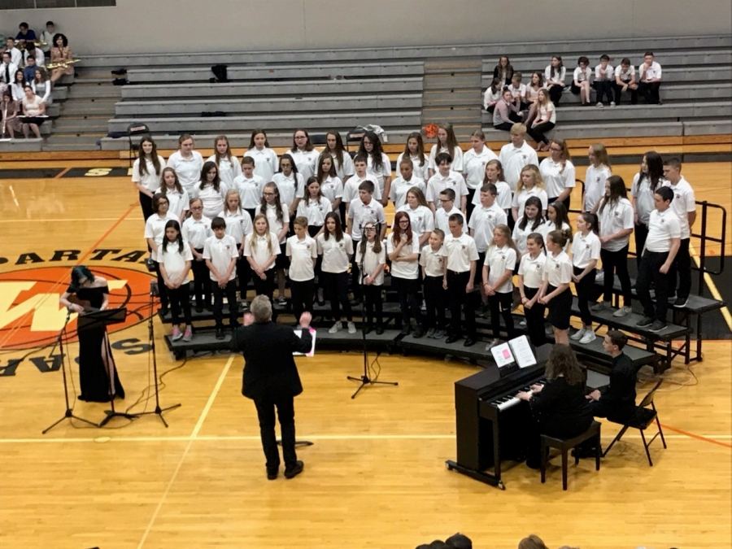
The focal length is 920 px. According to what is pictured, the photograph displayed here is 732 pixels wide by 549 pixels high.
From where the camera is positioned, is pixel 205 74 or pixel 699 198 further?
pixel 205 74

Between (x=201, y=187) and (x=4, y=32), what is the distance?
14.9m

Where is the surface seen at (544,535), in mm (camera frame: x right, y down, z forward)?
(1311, 1918, 6734)

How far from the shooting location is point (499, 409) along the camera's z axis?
286 inches

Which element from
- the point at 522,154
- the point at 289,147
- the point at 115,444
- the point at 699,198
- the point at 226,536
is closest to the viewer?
the point at 226,536

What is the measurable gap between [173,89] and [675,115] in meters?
11.3

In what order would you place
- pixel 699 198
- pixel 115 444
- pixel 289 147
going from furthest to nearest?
pixel 289 147 → pixel 699 198 → pixel 115 444

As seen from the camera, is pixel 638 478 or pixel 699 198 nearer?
pixel 638 478

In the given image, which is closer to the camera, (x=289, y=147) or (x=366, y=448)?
(x=366, y=448)

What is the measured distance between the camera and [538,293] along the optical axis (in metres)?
8.73

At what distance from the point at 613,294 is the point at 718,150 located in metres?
9.91

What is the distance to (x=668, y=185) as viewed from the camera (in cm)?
920

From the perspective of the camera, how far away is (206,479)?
769 cm

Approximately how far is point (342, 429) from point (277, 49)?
1558cm

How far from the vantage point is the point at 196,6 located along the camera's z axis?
2214 cm

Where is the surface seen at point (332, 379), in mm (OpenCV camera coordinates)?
(-350, 1087, 9500)

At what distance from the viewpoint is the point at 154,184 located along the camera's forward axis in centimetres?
1115

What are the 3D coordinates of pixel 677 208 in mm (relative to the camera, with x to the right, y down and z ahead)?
(3115, -660, 9180)

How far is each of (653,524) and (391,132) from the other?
555 inches

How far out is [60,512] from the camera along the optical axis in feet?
23.9

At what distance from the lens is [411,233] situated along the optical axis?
9.47 meters

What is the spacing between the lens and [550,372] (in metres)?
7.14

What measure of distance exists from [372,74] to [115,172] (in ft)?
20.8
